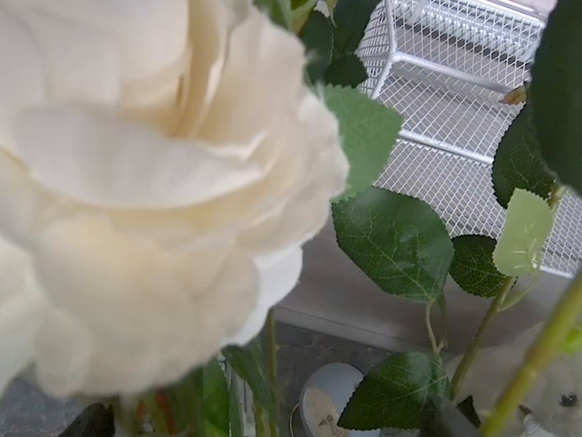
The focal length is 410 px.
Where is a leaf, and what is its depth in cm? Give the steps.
Pixel: (389, 229)
Edges: (377, 285), (403, 195)
Size in pixels = √((403 − 377)² + (285 − 195)²) = 94 px
Real size ≈ 4.2 cm
Distance = focal length × real size ÷ size in pixels = 410 × 4.2 ÷ 94 = 18.3 cm
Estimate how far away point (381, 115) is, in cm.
9.7
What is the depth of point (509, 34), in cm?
32.6
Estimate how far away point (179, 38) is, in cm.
5.5
